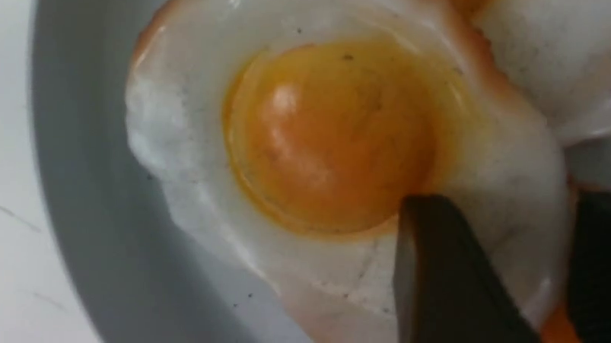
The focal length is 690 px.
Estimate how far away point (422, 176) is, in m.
0.116
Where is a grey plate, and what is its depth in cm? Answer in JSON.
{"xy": [163, 294], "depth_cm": 15.2}
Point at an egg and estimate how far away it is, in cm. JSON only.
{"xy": [323, 102], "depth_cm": 11.7}
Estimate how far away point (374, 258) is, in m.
0.127
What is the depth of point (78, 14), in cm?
13.8
